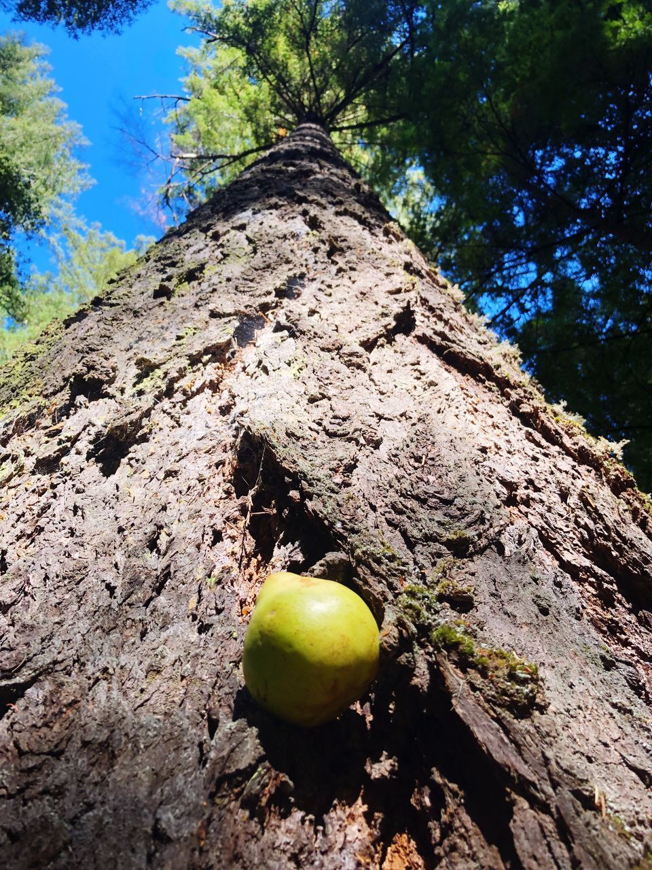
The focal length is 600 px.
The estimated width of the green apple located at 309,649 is 0.07 m.
